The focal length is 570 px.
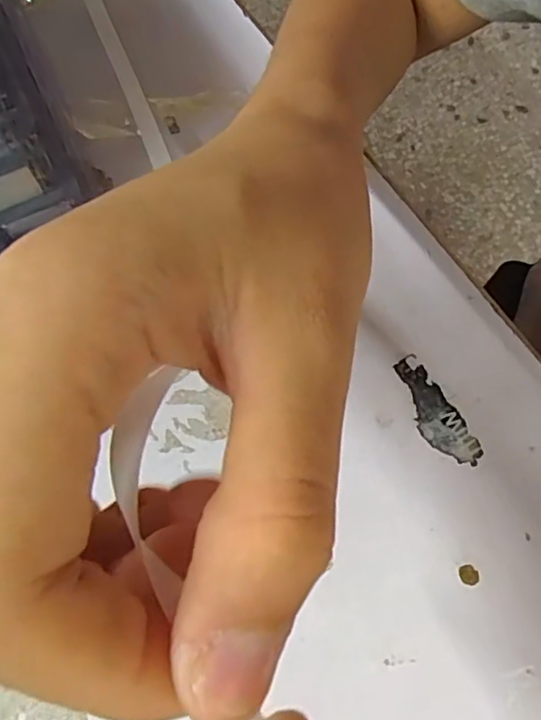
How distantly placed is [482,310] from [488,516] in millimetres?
81

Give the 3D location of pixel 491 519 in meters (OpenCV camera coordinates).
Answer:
(0.079, 0.056, 0.202)

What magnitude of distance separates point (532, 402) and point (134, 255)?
0.183 m

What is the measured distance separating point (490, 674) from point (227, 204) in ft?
0.573

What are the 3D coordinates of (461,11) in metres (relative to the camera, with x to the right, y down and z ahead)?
(0.090, -0.165, 0.251)

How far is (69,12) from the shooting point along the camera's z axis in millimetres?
299

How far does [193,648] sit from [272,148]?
0.083 metres

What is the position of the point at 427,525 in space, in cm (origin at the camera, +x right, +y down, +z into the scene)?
(5.6, 5.7, 20.3)

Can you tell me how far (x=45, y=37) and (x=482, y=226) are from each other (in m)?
0.981

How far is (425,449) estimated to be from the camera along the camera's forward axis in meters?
0.212

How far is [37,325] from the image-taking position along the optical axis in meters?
0.075

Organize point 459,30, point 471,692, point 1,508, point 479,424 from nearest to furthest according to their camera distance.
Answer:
point 1,508 < point 471,692 < point 479,424 < point 459,30

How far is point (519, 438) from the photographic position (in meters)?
0.211

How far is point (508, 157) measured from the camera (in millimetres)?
1152

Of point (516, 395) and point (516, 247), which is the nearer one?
point (516, 395)

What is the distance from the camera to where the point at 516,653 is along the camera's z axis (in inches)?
7.37

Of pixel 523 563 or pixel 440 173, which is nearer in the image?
pixel 523 563

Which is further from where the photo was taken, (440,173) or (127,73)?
(440,173)

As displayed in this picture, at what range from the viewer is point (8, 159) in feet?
0.678

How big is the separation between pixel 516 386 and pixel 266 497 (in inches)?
6.71

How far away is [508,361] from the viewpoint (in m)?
0.222

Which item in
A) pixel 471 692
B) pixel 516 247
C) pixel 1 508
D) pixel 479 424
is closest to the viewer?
pixel 1 508

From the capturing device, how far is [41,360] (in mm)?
74
